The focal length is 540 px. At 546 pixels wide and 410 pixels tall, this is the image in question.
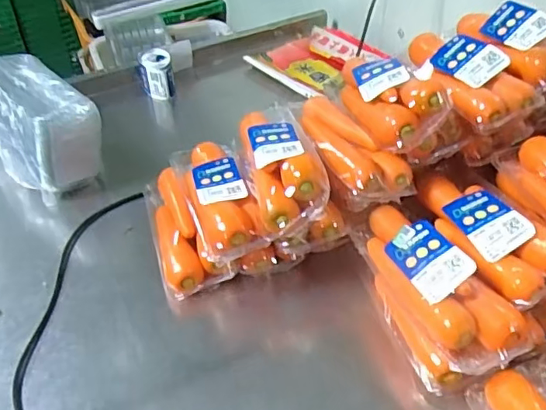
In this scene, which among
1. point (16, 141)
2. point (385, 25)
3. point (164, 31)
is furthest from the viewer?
point (164, 31)

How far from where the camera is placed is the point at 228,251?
0.64 m

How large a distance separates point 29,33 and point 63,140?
1697 millimetres

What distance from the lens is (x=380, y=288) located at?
0.65 m

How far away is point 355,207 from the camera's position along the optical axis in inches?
26.41

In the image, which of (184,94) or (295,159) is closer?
(295,159)

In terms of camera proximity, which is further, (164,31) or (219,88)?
(164,31)

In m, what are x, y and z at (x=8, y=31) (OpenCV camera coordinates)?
(-1.073, -0.704, 2.201)

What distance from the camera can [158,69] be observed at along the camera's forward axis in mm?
1001

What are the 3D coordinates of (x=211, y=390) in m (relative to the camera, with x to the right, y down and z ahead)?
(-0.068, 0.206, 0.600)

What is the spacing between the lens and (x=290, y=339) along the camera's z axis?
0.77 m

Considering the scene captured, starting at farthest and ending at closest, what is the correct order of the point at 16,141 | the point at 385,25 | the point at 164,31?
the point at 164,31
the point at 385,25
the point at 16,141

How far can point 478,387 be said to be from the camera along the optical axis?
565 mm

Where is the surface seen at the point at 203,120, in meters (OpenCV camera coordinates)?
(-0.136, -0.165, 1.062)

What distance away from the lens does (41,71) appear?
0.88 meters

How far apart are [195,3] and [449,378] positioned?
1.56 metres

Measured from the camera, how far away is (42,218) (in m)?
0.86

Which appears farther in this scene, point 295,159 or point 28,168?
point 28,168

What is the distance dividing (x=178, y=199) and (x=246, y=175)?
10.5cm

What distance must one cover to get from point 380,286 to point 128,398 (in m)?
0.31

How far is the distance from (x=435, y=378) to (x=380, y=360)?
13.7cm

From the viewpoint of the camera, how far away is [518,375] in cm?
54.8

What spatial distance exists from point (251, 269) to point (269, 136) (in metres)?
0.17
